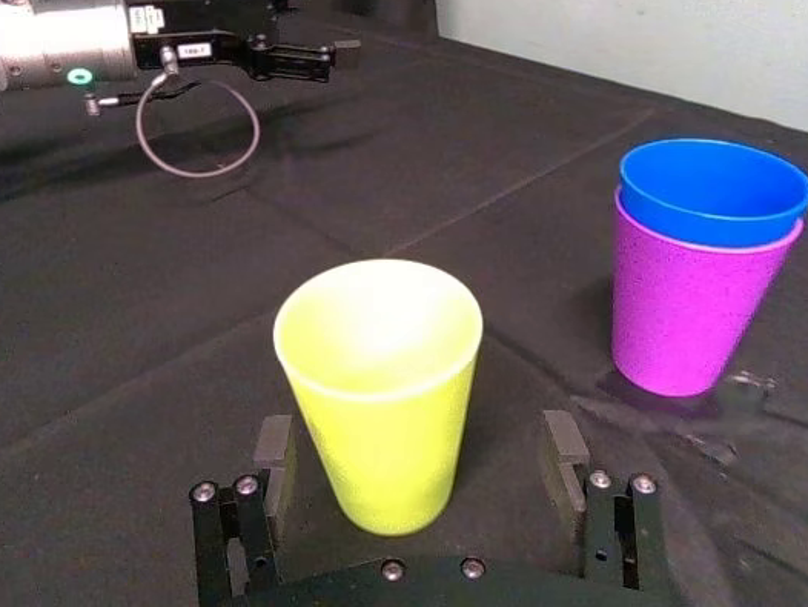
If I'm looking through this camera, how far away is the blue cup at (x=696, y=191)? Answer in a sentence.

In this image, the depth of the blue cup at (x=696, y=191) is roughly 255 millimetres.

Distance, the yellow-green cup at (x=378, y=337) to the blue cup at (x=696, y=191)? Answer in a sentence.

The direct distance between the yellow-green cup at (x=378, y=337) and the blue cup at (x=696, y=191) works out to 150 millimetres.

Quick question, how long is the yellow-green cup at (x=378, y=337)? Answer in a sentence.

The estimate for the length of the yellow-green cup at (x=378, y=337) is 89 millimetres.

